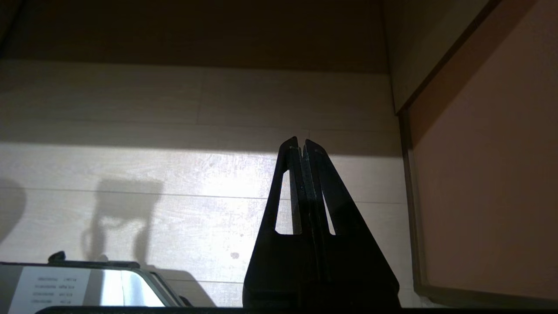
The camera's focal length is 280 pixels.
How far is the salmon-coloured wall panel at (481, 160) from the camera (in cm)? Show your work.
Real size ≈ 44.6 cm
Opposite edges: (481, 24), (481, 291)
Size in pixels = 291 - 24 = 267 px
Distance = focal length · real size / size in pixels = 280 · 44.6 / 267 = 46.8 cm
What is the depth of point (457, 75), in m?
0.543
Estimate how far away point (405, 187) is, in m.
0.719
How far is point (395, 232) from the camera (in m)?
0.678
